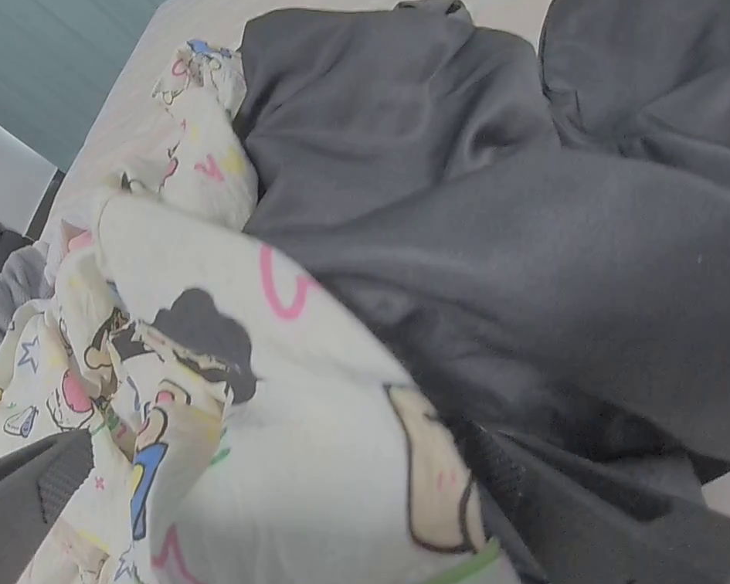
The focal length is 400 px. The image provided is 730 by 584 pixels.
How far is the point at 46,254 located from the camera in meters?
0.34

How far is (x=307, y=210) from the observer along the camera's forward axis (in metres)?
0.12

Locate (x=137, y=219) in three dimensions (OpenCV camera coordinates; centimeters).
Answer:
(-6.7, -2.1, 10.5)

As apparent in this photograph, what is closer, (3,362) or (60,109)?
(3,362)

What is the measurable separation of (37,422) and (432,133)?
0.25 meters

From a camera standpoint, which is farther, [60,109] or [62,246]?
[60,109]

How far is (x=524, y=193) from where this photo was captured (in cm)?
9.3

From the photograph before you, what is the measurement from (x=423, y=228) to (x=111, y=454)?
19.1 cm

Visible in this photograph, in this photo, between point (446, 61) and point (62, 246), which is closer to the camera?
point (446, 61)

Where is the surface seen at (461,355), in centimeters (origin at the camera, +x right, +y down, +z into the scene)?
(2.3, 1.5, 9.5)

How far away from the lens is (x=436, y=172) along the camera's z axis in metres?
0.13

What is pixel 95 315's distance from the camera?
183 millimetres

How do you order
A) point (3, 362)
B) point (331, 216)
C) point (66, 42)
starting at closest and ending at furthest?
point (331, 216), point (3, 362), point (66, 42)

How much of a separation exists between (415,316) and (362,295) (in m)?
0.01

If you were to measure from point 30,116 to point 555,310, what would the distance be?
2237 millimetres

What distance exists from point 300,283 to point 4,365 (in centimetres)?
26.6

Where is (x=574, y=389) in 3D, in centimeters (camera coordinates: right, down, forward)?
(4.9, 2.3, 9.2)

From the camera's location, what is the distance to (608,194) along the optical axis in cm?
8.9

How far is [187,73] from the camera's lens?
22.1 cm

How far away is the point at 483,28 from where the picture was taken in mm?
181

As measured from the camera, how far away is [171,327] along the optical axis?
0.10 metres

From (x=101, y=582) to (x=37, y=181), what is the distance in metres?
2.21

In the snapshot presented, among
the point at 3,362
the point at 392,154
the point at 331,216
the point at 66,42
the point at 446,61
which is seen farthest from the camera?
the point at 66,42
